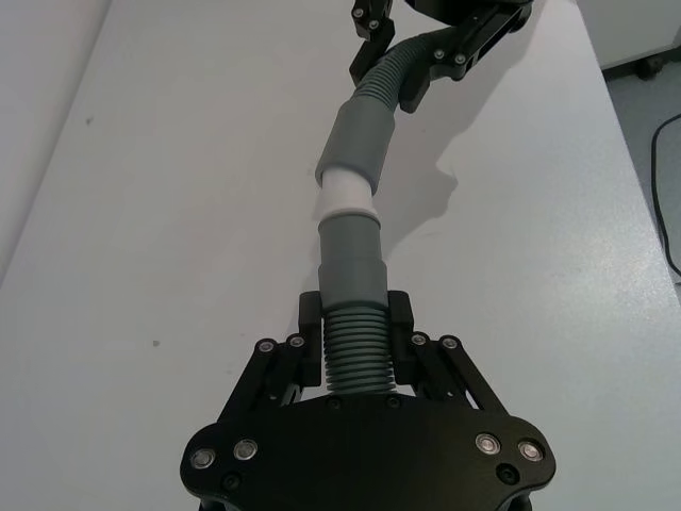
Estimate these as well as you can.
Input: From where the camera stands, is the spot at pixel column 583, row 75 or the spot at pixel column 247, row 23 closer?
Output: the spot at pixel column 583, row 75
Input: In this image, is the spot at pixel column 102, row 205 over 30 inches away from the camera?
Output: no
Input: Guess how far the spot at pixel column 405, row 377 is from the lens.
Output: 5.9 inches
Input: How far do you reckon the spot at pixel column 229, row 460 is from the spot at pixel column 102, row 205?
Output: 13.2 inches
Input: Compare the spot at pixel column 138, row 375 with the spot at pixel column 229, row 460: which one is closer to the camera?
Output: the spot at pixel column 229, row 460
